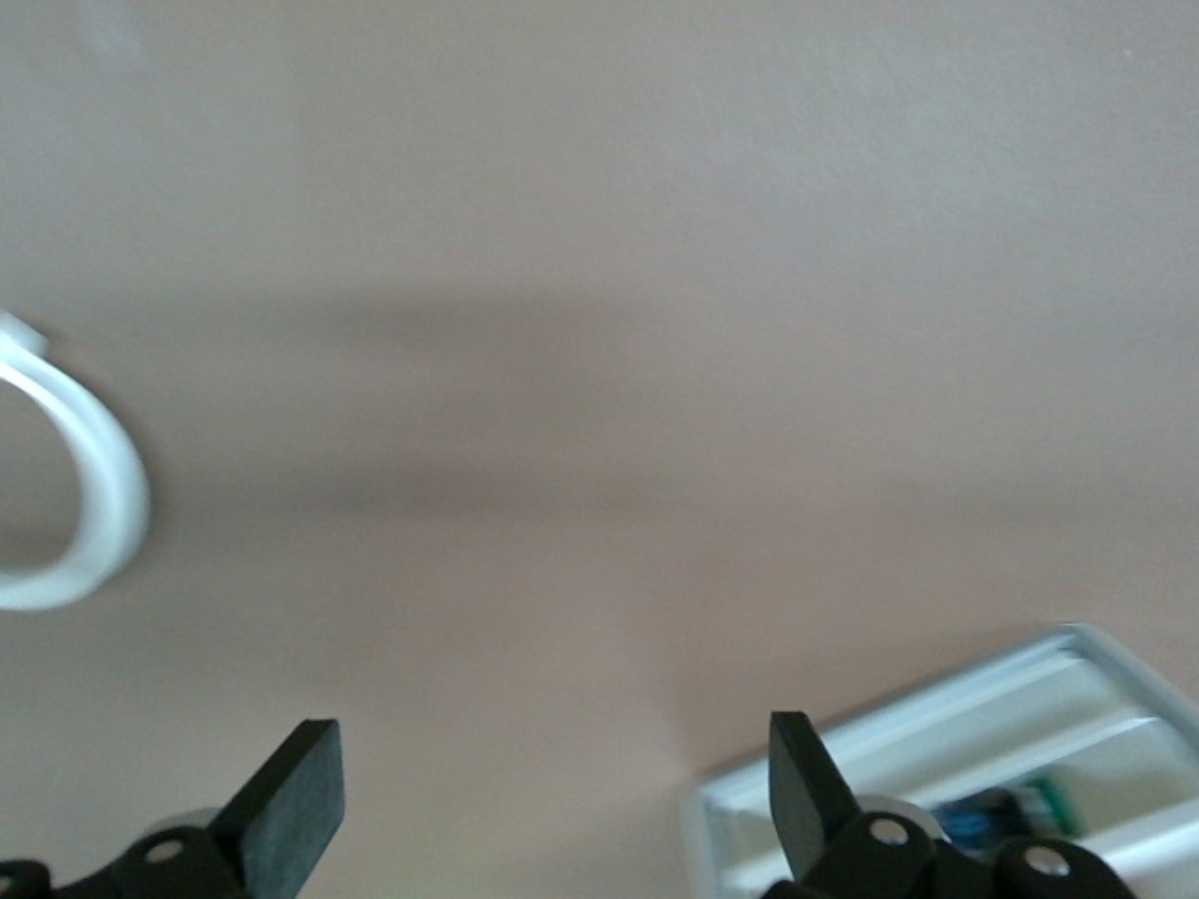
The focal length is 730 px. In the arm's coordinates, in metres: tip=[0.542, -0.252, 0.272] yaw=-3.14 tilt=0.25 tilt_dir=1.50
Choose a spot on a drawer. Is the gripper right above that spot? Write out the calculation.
Drawer: pixel (898, 740)
Spot straight below the gripper: (595, 407)
Error right in the picture ≈ 0.194 m
Error up in the picture ≈ -0.220 m
Picture right, in the arm's axes = (cos(yaw), sin(yaw)) = (cos(-3.14), sin(-3.14)) = (-1.000, -0.002)
Picture up, in the arm's axes = (-sin(yaw), cos(yaw)) = (0.002, -1.000)
Move = error right * picture right + error up * picture up = 0.194 * (-1.000, -0.002) + (-0.220) * (0.002, -1.000) = (-0.194, 0.220) m
Goal = tip + move = (0.542, -0.252) + (-0.194, 0.220) = (0.348, -0.032) m
Length of the move = sqrt((-0.194)^2 + 0.220^2) = 0.293 m
Lined up (within 0.02 m)? 0.293 >= 0.02, so no
